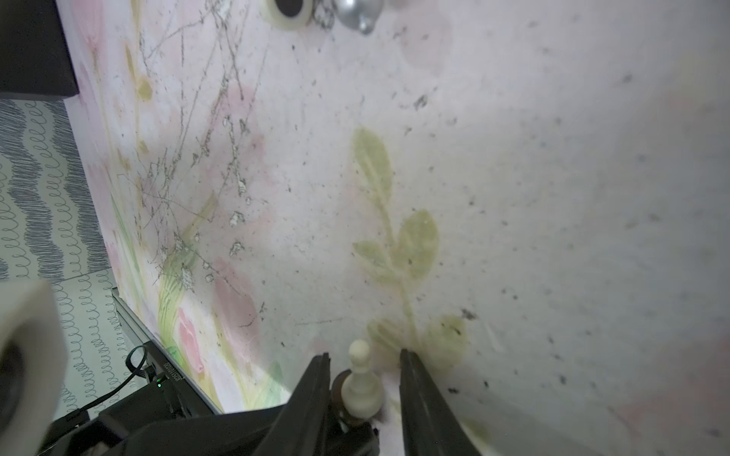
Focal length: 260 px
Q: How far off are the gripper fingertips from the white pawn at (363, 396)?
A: around 1.4 cm
